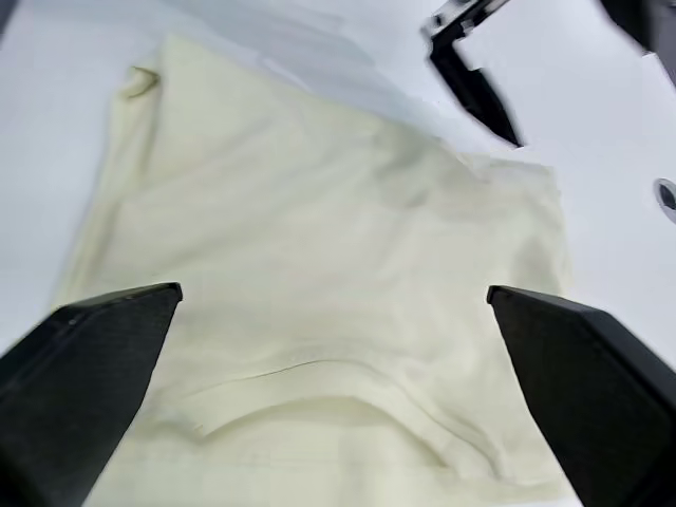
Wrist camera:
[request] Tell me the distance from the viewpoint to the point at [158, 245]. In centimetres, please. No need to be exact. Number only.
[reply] 16
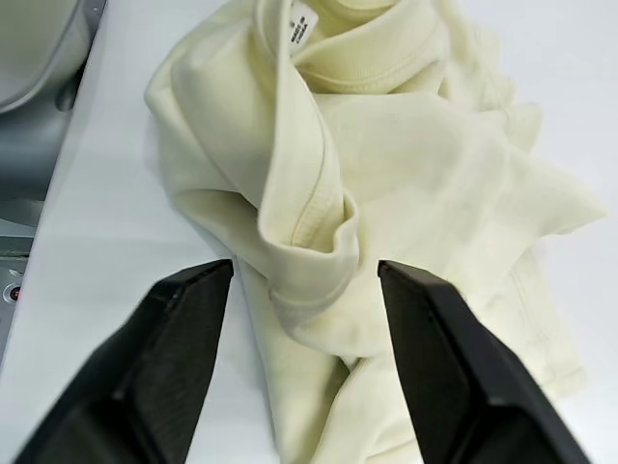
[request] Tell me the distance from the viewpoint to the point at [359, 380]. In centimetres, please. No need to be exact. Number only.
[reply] 12
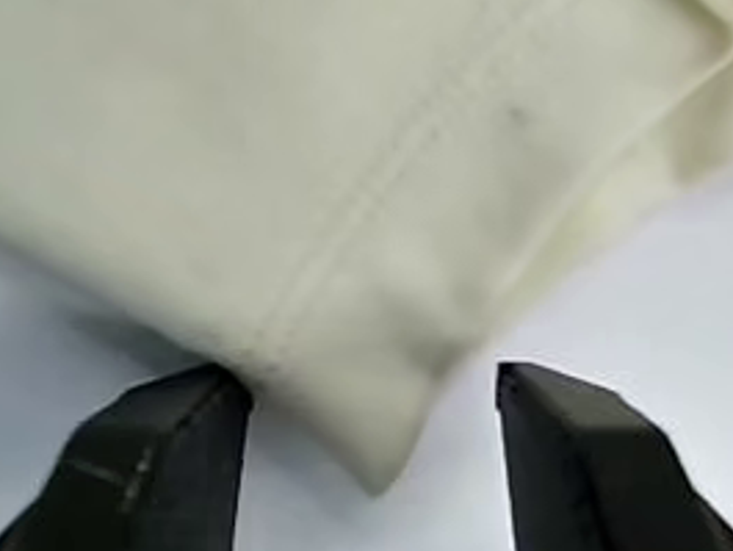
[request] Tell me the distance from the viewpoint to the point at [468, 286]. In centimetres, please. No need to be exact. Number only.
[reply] 9
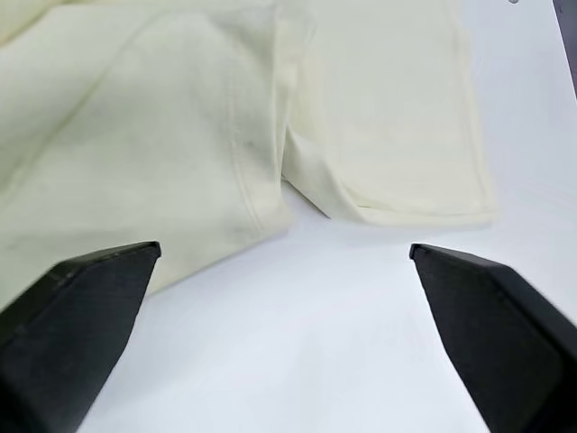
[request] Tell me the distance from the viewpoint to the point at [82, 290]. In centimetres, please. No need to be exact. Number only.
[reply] 6
